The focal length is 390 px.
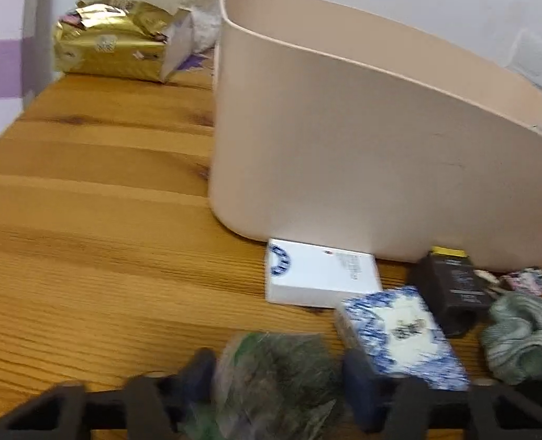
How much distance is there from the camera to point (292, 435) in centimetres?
11.6

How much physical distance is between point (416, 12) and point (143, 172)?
0.520 metres

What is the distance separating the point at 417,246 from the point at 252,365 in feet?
0.427

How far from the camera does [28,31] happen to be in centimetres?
44.0

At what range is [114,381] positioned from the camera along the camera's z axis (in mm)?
146

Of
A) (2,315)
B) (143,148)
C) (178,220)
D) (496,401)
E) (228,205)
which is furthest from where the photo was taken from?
(143,148)

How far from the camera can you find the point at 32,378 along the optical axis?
13.6 cm

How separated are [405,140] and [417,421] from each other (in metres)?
0.124

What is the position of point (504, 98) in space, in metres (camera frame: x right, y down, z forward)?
(0.233, -0.130, 0.333)

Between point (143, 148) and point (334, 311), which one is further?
point (143, 148)

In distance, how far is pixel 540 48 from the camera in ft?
1.798

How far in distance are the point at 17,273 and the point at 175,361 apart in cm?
10.0

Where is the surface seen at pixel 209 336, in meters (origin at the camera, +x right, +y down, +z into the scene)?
(-0.029, 0.053, 0.174)

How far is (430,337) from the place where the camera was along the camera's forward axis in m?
0.171

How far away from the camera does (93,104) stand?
1.047 feet

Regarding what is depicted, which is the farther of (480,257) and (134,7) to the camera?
(134,7)

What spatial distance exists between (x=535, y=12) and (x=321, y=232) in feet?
2.174

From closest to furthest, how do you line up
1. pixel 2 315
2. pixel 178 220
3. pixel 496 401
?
1. pixel 496 401
2. pixel 2 315
3. pixel 178 220

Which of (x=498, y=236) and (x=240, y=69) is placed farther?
(x=498, y=236)

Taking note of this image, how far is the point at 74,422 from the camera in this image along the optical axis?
69 millimetres

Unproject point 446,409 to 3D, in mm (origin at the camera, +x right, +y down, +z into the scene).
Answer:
(44, 46, 82)

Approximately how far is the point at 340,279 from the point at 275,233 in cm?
4.2

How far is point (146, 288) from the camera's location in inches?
7.31
